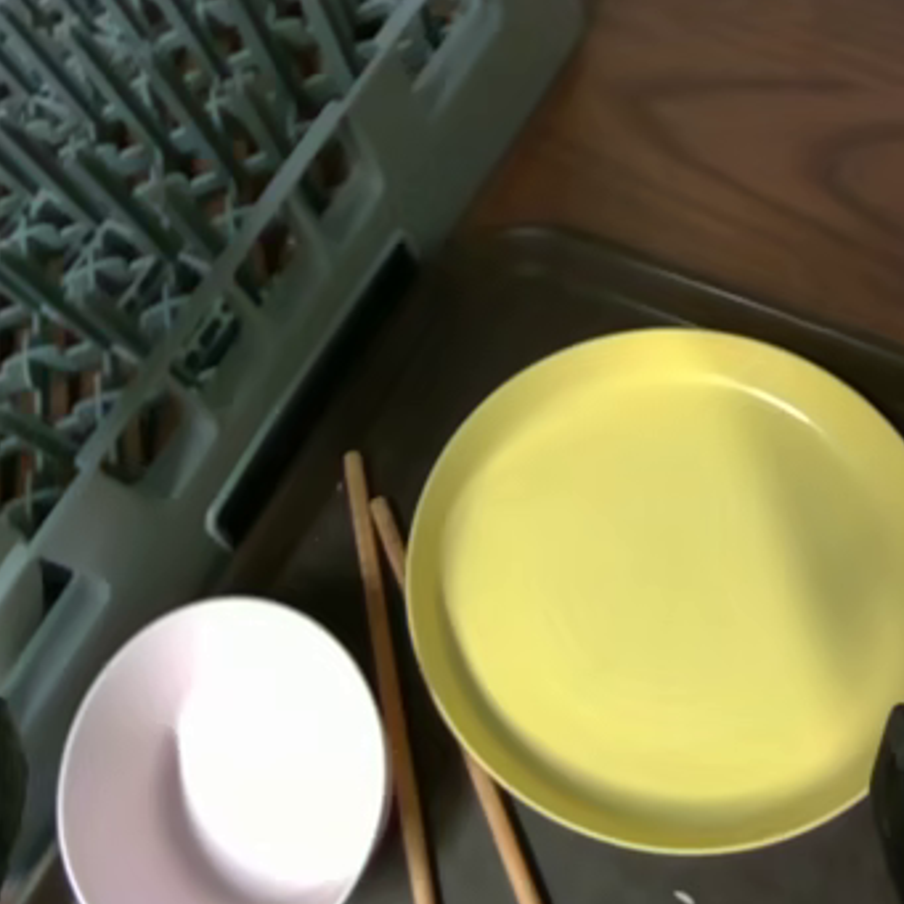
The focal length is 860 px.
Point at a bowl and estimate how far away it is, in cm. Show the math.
Location: (224, 756)
Opposite edges: (62, 771), (385, 771)
Size in pixels = 385 - 62 = 323 px
Physical size ~ 11.3 cm
Distance from the camera = focal length * physical size / size in pixels = 860 * 11.3 / 323 = 30.1 cm
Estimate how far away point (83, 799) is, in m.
0.30
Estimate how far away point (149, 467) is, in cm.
31.7
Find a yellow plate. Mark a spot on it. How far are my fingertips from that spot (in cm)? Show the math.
Where the fingertips would meet: pixel (436, 778), depth ~ 9.5 cm
Yellow plate: pixel (685, 568), depth ~ 31.6 cm
Ahead = object depth - fingertip depth = 31.6 - 9.5 = 22.1 cm
Right of the fingertips ~ 9.1 cm
Down from the fingertips ~ 0.4 cm
Distance = sqrt(ahead**2 + right**2 + down**2) = sqrt(22.1**2 + 9.1**2 + 0.4**2) = 23.9 cm
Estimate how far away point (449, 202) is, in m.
0.39
